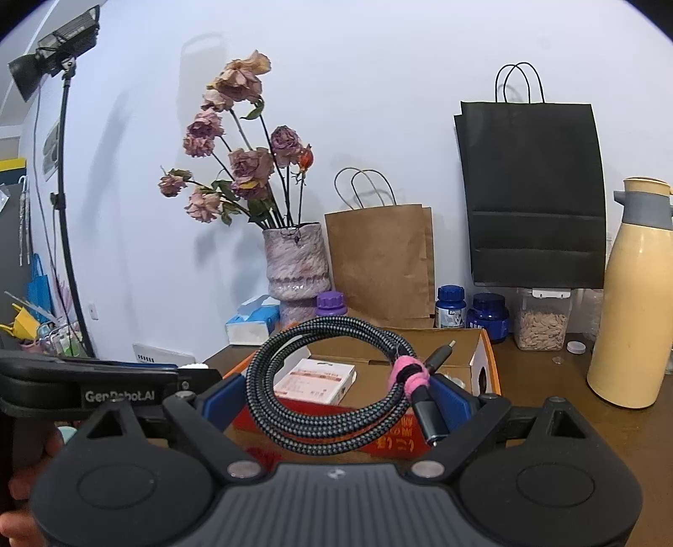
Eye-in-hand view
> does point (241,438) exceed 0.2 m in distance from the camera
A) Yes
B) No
A
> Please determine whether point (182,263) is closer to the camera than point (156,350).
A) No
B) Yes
B
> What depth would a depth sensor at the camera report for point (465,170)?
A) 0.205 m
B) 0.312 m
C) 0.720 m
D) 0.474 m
D
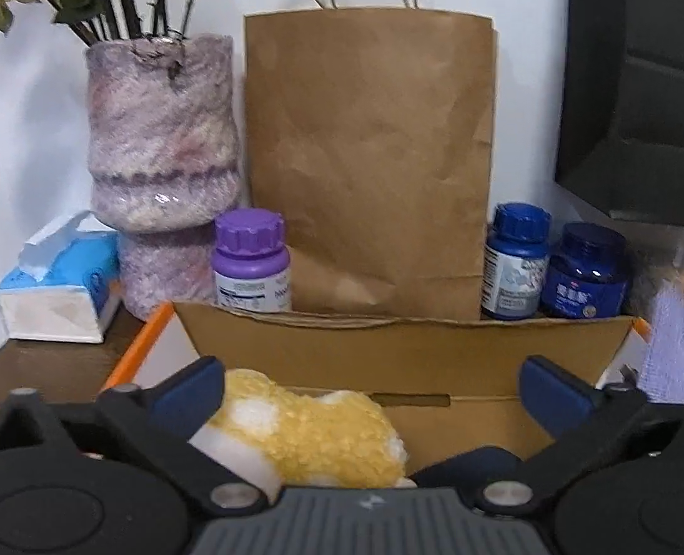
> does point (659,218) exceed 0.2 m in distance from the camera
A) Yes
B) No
A
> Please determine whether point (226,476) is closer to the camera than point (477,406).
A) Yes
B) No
A
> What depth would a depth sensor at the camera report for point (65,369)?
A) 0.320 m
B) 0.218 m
A
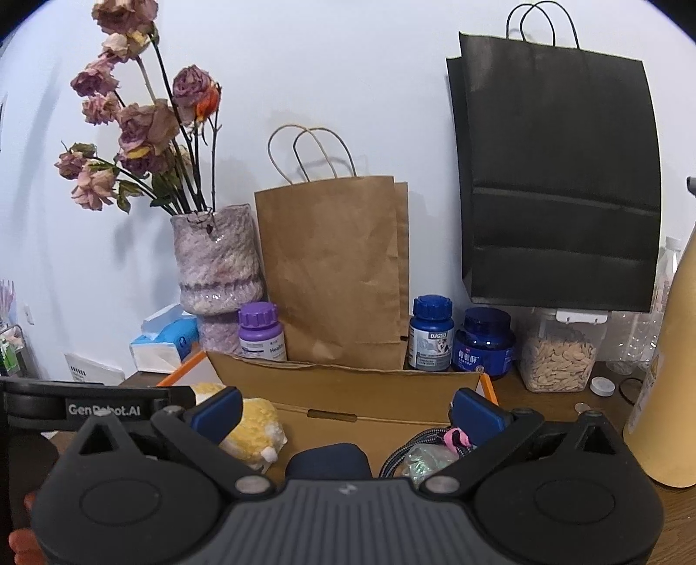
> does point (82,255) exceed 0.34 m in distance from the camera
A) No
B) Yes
B
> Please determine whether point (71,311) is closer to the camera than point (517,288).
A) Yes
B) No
B
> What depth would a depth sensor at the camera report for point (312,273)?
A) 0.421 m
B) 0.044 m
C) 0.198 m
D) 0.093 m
A
